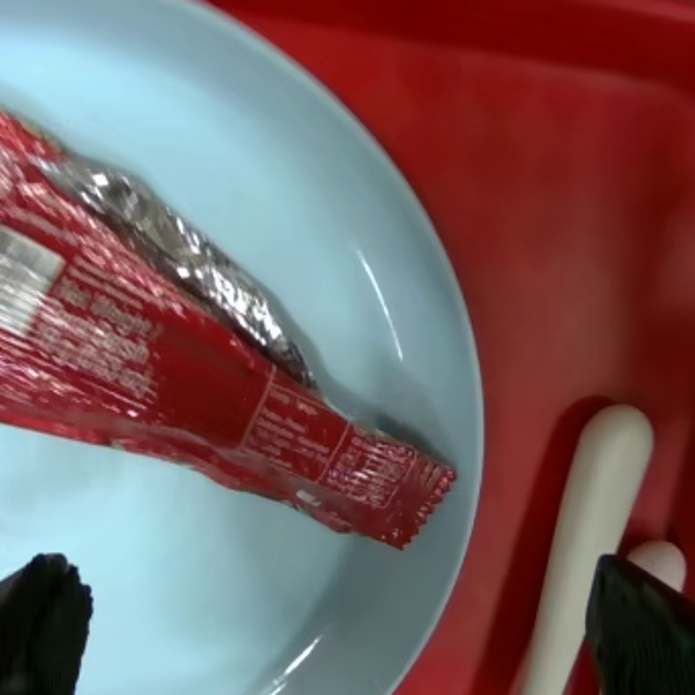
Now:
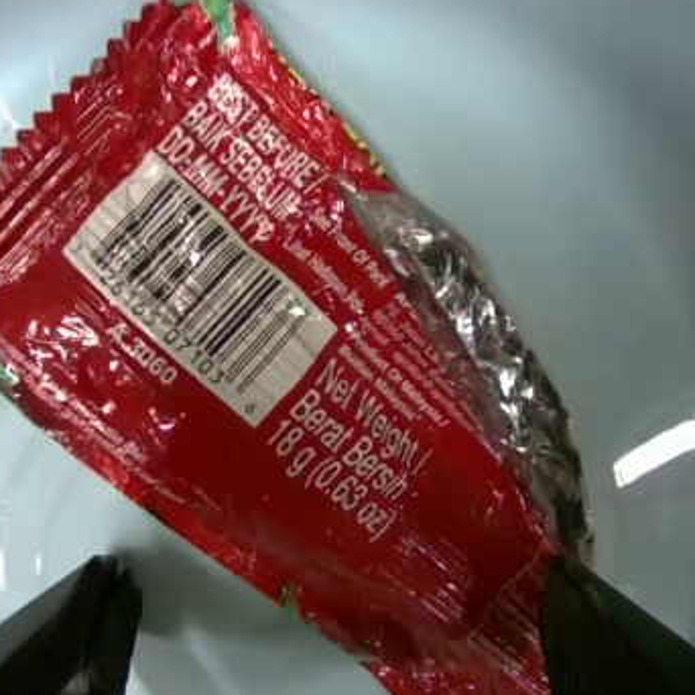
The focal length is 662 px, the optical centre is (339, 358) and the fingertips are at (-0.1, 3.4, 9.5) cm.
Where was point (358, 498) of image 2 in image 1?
[117, 369]
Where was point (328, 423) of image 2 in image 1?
[75, 321]
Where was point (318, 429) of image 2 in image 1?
[70, 327]
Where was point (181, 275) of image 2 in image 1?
out of view
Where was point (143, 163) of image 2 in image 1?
out of view
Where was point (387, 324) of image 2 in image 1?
[97, 245]
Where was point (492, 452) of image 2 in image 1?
[203, 312]
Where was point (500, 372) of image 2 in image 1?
[189, 255]
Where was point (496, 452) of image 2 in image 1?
[205, 311]
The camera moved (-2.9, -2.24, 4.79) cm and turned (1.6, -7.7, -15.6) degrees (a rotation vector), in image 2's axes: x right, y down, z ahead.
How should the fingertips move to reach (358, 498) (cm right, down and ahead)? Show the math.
Match in image 1: (117, 369)
Lens distortion: small
With the camera's turn undone = (117, 369) rotated by (-1.6, 7.7, 15.6) degrees = (214, 340)
Disparity in y = 340 - 498 = -158 px
Pixels from centre = 340 - 358 = -18 px
Depth = (focal length × move down - pixels from centre × move ahead) / disparity = (662 × (-2.24) - (-18) × 4.79) / (-158) = (-1482.88 - (-86.22)) / (-158) = -1396.66 / (-158) = 8.8 cm
Right of the camera = (x - centre x) × depth / focal length = (358 - 339) × 8.8 / 662 = 0.3 cm
Down from the camera = (y - centre y) × depth / focal length = (498 - 358) × 8.8 / 662 = 1.9 cm
Offset = (right, down, depth) - fingertips = (0.3, 1.9, 8.8) - (-0.1, 3.4, 9.5) = (0.4, -1.5, -0.7) cm
Between the fingers? maybe
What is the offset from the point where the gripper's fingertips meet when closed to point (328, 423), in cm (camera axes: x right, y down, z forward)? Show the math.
Match in image 1: (75, 321)
Lens distortion: small
With the camera's turn undone = (75, 321) rotated by (-1.6, 7.7, 15.6) degrees = (189, 286)
Disparity in x = 189 - 328 = -139 px
Pixels from centre = 189 - 339 = -150 px
Depth = (focal length × move right - pixels from centre × move ahead) / disparity = (662 × (-2.9) - (-150) × 4.79) / (-139) = (-1919.8 - (-718.5)) / (-139) = -1201.3 / (-139) = 8.6 cm
Right of the camera = (x - centre x) × depth / focal length = (328 - 339) × 8.6 / 662 = -0.1 cm
Down from the camera = (y - centre y) × depth / focal length = (423 - 358) × 8.6 / 662 = 0.8 cm
Offset = (right, down, depth) - fingertips = (-0.1, 0.8, 8.6) - (-0.1, 3.4, 9.5) = (0.0, -2.6, -0.9) cm
Between the fingers? no
